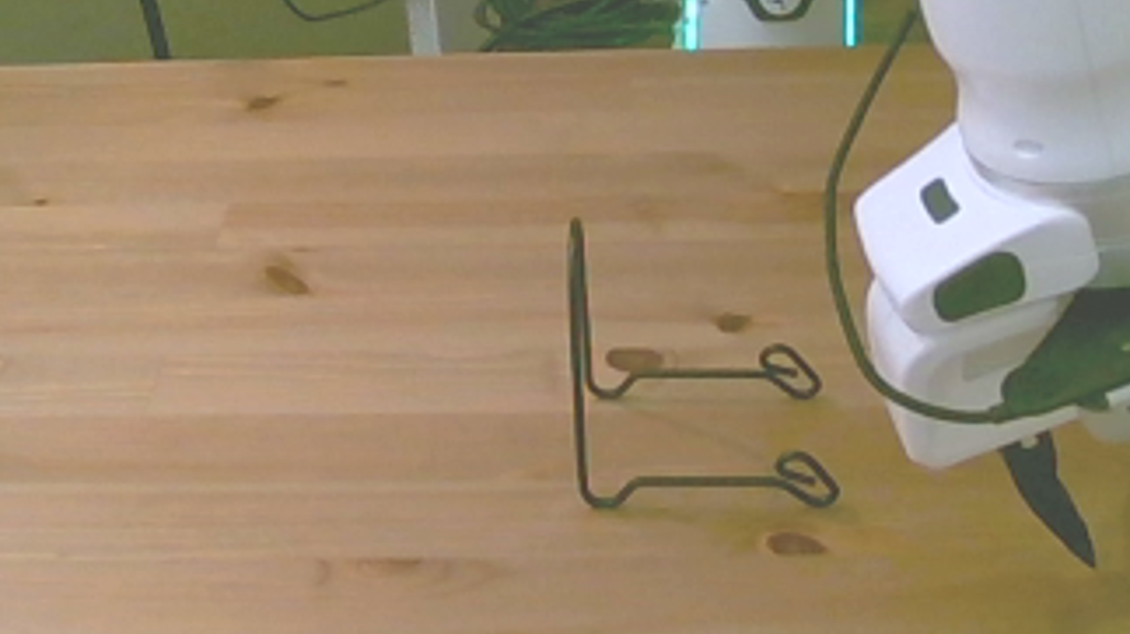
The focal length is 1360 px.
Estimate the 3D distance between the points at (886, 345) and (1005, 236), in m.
0.07
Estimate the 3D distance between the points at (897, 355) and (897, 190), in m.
0.06
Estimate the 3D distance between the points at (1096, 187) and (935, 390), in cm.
10.8
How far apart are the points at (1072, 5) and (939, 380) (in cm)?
16.3
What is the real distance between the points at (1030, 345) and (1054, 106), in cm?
11.3
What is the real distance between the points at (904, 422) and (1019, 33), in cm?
16.7
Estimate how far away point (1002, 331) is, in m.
0.49
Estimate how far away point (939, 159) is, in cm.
49.2
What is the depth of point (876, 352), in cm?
50.4
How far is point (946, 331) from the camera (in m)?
0.47
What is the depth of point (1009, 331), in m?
0.49
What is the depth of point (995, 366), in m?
0.49
